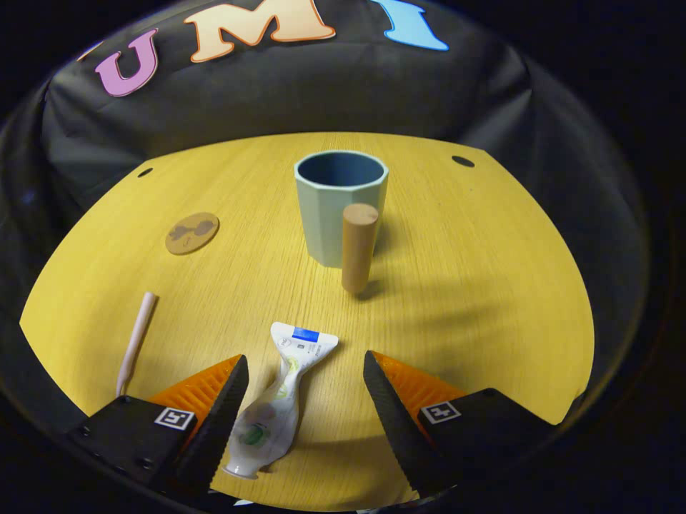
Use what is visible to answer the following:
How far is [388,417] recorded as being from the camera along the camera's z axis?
0.086 meters

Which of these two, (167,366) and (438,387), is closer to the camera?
(438,387)

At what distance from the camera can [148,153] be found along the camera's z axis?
1.473 ft

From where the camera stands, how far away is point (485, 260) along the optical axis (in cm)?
24.6

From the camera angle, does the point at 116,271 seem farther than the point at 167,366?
Yes

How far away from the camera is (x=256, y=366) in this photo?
0.161 meters

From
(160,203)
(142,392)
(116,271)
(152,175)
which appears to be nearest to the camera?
(142,392)

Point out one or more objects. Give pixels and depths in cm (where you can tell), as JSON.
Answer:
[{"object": "toothpaste", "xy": [278, 400], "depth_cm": 12.6}, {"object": "yellow desk", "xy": [489, 285], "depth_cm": 22.2}, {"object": "toothbrush", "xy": [134, 343], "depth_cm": 14.7}, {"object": "coaster", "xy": [193, 233], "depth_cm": 26.2}, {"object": "cup", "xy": [338, 208]}]

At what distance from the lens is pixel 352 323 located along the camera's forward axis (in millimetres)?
194

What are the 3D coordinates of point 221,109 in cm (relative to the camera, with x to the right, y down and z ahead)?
(-30.1, -46.4, 43.4)

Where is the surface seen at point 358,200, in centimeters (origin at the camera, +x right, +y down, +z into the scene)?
(1.2, -4.6, 16.1)

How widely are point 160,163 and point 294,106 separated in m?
0.443

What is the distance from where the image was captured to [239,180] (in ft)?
1.171

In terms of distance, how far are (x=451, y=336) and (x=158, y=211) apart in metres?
0.477

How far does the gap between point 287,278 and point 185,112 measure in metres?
0.641

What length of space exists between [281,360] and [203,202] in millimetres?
307

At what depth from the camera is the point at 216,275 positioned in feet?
0.728

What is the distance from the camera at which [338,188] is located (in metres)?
0.152
